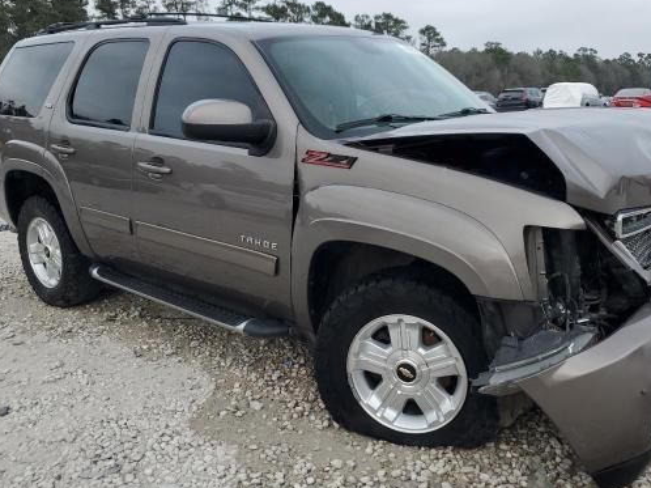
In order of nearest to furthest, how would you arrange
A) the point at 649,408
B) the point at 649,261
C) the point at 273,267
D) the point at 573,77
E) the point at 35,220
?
the point at 649,408 < the point at 649,261 < the point at 273,267 < the point at 35,220 < the point at 573,77

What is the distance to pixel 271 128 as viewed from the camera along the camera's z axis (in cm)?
287

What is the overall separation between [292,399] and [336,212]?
3.71 feet

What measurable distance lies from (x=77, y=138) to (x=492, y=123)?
269cm

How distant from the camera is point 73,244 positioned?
447 cm

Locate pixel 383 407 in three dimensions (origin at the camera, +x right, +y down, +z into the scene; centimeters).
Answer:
(26, 72, 278)

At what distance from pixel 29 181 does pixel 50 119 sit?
0.76 metres

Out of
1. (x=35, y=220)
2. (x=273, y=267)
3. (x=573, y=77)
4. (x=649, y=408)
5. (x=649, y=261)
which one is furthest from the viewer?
(x=573, y=77)

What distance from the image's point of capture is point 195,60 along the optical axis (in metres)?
3.43

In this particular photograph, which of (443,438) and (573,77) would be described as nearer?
(443,438)

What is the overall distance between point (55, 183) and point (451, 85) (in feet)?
8.79

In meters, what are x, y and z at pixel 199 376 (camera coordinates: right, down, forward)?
(-0.71, 0.74, 3.58)

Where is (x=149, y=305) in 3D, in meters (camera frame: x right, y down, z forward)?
(-1.30, 0.45, 4.71)

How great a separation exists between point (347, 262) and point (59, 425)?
1614 millimetres

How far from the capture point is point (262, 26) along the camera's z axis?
3.43 m

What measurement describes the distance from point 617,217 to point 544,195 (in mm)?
287

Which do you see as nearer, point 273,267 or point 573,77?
point 273,267

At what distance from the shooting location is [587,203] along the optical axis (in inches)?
86.5

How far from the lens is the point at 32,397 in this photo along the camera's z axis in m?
3.42

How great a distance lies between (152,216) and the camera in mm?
3573

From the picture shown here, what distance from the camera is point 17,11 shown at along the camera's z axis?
169ft

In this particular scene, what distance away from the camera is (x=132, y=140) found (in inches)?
143

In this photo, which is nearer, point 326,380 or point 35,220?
point 326,380
